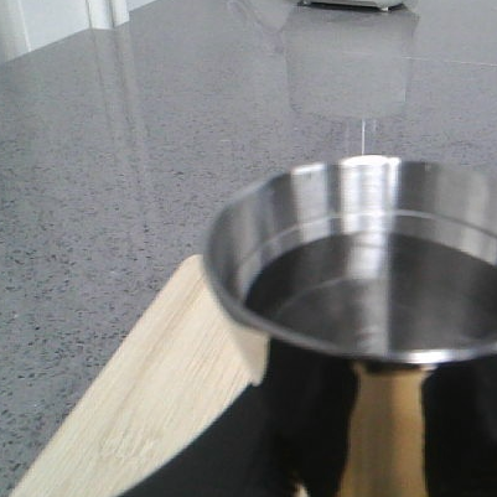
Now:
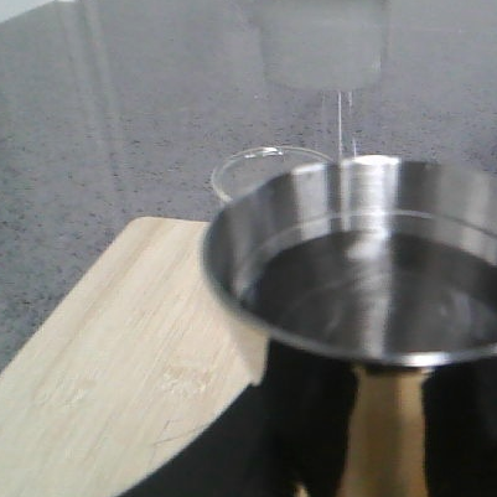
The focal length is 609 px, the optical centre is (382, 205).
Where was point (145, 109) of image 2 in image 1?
[187, 140]
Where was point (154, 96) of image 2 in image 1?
[194, 126]
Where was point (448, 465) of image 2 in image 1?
on the gripper
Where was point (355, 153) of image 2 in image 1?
hidden
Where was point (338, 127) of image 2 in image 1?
hidden
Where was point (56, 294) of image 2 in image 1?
[110, 333]
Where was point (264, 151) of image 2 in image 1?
hidden
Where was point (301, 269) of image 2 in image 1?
moved
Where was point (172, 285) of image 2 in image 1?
hidden
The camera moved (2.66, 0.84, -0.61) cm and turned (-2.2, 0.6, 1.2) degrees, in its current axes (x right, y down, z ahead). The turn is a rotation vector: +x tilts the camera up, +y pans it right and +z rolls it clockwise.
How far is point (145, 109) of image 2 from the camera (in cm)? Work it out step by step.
Match in image 1: (187, 140)
Lens distortion: small
Without the rotation = (187, 140) rotated by (2.2, -0.6, -1.2) degrees = (177, 120)
Shift in x = 177 - 145 = 32 px
Pixels from centre = 177 - 382 = -205 px
Depth = (focal length × move right - pixels from centre × move ahead) / shift = (609 × 2.66 - (-205) × (-0.61)) / 32 = (1619.94 - 125.05) / 32 = 1494.89 / 32 = 46.7 cm
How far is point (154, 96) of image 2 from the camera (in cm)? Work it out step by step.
Match in image 1: (194, 126)
Lens distortion: small
Without the rotation = (194, 126) rotated by (2.2, -0.6, -1.2) degrees = (184, 106)
Shift in x = 184 - 154 = 30 px
Pixels from centre = 184 - 382 = -198 px
Depth = (focal length × move right - pixels from centre × move ahead) / shift = (609 × 2.66 - (-198) × (-0.61)) / 30 = (1619.94 - 120.78) / 30 = 1499.16 / 30 = 50.0 cm
